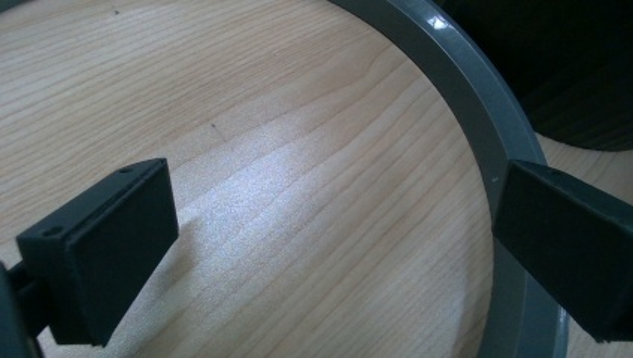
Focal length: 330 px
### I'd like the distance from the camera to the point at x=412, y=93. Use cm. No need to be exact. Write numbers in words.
Sixteen centimetres.

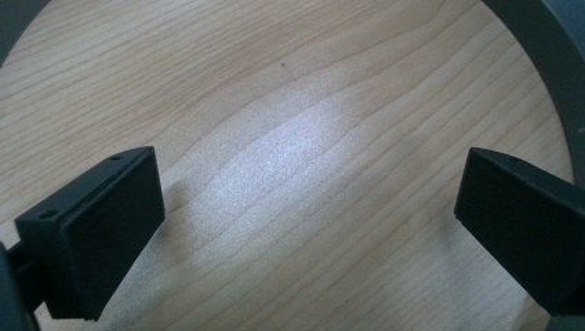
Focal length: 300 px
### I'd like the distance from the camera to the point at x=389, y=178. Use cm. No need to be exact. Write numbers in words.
Eleven centimetres.

